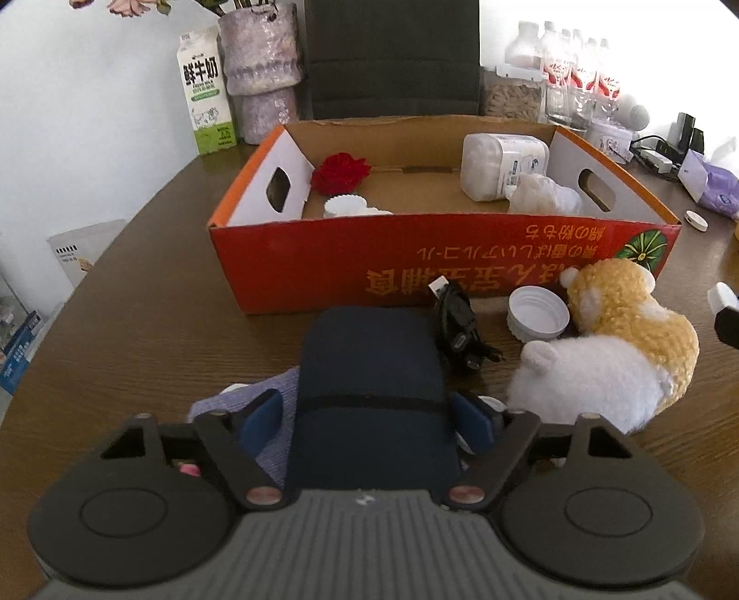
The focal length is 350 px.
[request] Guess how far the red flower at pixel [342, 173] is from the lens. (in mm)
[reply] approx. 328 mm
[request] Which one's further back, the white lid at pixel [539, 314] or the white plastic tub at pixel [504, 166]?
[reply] the white plastic tub
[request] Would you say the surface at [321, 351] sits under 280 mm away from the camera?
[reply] yes
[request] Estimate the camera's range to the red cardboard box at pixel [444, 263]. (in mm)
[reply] approx. 198 mm
